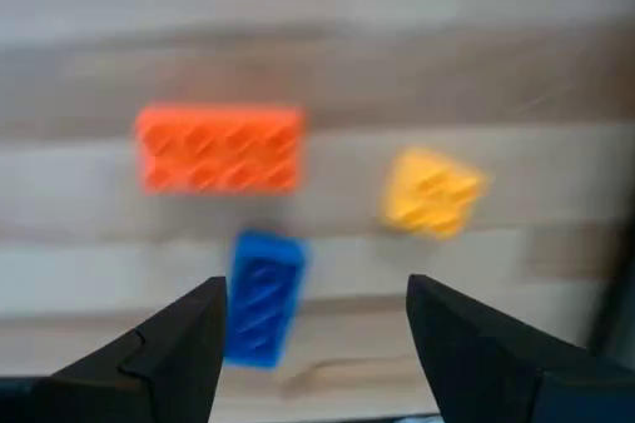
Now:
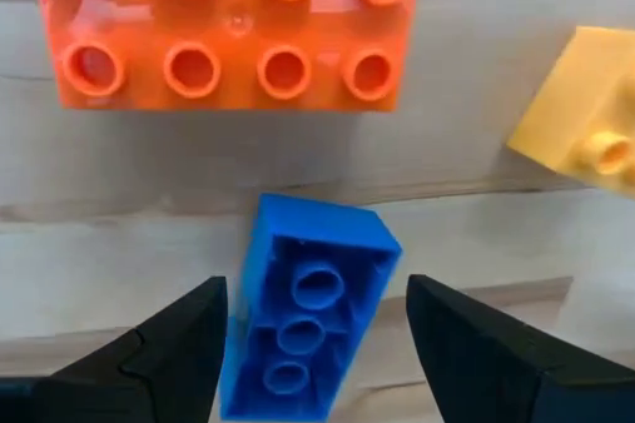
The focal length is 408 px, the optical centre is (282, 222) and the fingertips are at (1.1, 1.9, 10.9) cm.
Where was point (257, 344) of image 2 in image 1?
[235, 318]
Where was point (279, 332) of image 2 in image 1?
[244, 311]
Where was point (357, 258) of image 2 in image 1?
[281, 266]
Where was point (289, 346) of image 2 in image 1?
[250, 319]
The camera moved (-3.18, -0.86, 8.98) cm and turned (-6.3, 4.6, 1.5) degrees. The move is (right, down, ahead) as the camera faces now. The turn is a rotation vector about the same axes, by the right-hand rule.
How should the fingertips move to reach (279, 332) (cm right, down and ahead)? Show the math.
Same point in image 1: (244, 311)
Lens distortion: small
Without the rotation = (244, 311) rotated by (6.3, -4.6, -1.5) degrees = (213, 267)
Shift in x = 213 - 279 = -66 px
Pixels from centre = 213 - 282 = -69 px
Depth = (focal length · move right - pixels from centre · move ahead) / shift = (408 · (-3.18) - (-69) · 8.98) / (-66) = (-1297.44 - (-619.62)) / (-66) = -677.82 / (-66) = 10.3 cm
Right of the camera = (x - centre x) · depth / focal length = (279 - 282) · 10.3 / 408 = -0.1 cm
Down from the camera = (y - centre y) · depth / focal length = (332 - 222) · 10.3 / 408 = 2.8 cm
Offset = (right, down, depth) - fingertips = (-0.1, 2.8, 10.3) - (1.1, 1.9, 10.9) = (-1.2, 0.9, -0.6) cm
Between the fingers? yes
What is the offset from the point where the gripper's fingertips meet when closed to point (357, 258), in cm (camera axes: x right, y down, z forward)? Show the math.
Same point in image 1: (281, 266)
Lens distortion: small
Without the rotation = (281, 266) rotated by (6.3, -4.6, -1.5) degrees = (249, 221)
Shift in x = 249 - 357 = -108 px
Pixels from centre = 249 - 282 = -33 px
Depth = (focal length · move right - pixels from centre · move ahead) / shift = (408 · (-3.18) - (-33) · 8.98) / (-108) = (-1297.44 - (-296.34)) / (-108) = -1001.1 / (-108) = 9.3 cm
Right of the camera = (x - centre x) · depth / focal length = (357 - 282) · 9.3 / 408 = 1.7 cm
Down from the camera = (y - centre y) · depth / focal length = (258 - 222) · 9.3 / 408 = 0.8 cm
Offset = (right, down, depth) - fingertips = (1.7, 0.8, 9.3) - (1.1, 1.9, 10.9) = (0.6, -1.1, -1.6) cm
Between the fingers? maybe
